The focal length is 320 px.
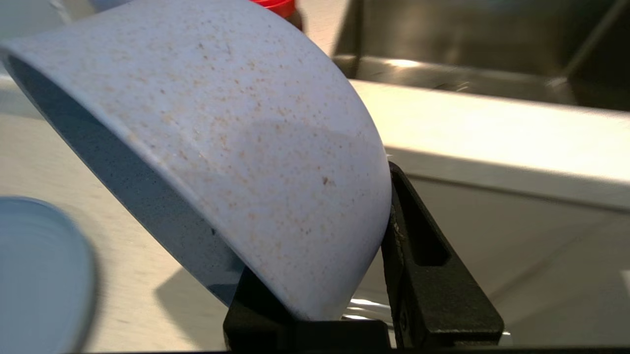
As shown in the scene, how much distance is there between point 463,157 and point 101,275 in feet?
1.210

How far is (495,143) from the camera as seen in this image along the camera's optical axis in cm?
36.5

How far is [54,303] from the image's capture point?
251 mm

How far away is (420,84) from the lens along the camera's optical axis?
684mm

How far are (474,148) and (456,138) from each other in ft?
0.074

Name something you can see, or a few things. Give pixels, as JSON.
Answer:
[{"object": "sink", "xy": [472, 44]}, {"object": "pale blue bowl", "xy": [236, 142]}]

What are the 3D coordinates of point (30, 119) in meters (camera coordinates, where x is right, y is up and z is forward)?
(-0.339, 0.074, 0.384)

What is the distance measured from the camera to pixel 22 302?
253mm

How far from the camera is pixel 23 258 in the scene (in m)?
0.273

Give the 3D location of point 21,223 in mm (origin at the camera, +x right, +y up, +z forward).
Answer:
(-259, -37, 285)

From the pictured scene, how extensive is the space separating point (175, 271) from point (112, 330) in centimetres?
6.0

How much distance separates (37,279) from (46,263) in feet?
0.042

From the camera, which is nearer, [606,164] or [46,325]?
[46,325]

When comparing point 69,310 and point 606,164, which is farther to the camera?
point 606,164

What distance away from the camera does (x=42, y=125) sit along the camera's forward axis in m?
0.387

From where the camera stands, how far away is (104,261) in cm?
27.3

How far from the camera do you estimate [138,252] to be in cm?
27.9
